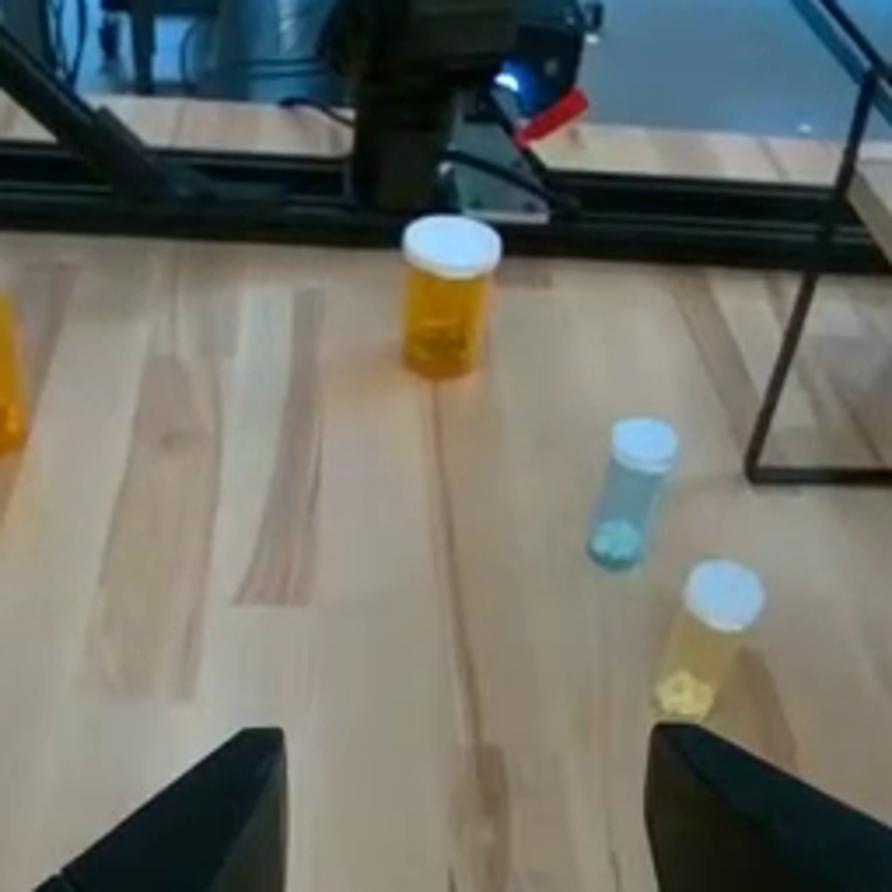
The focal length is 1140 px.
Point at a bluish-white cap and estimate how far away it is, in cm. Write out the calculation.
Position in the image: (449, 246)
Edges: (404, 246), (501, 246)
Apparent size = 501 − 404 = 97 px
True size ≈ 4.6 cm
Distance from the camera = focal length × true size ÷ apparent size = 1140 × 4.6 ÷ 97 = 54.1 cm
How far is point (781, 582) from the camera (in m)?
0.478
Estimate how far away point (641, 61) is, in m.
3.067
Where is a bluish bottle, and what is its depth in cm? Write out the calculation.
Position in the image: (645, 442)
Edges: (614, 572), (650, 422)
Apparent size = √((650 − 614)² + (572 − 422)²) = 154 px
True size ≈ 6.5 cm
Distance from the camera = focal length × true size ÷ apparent size = 1140 × 6.5 ÷ 154 = 48.1 cm
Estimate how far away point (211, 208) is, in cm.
63.0
